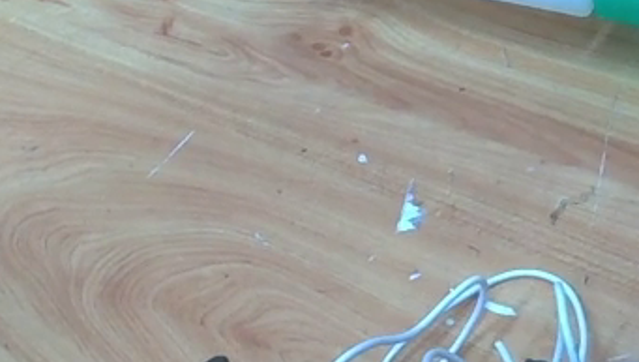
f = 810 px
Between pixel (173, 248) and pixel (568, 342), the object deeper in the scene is pixel (173, 248).
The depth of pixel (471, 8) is 27.3 cm.
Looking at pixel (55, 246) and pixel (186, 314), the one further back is pixel (55, 246).
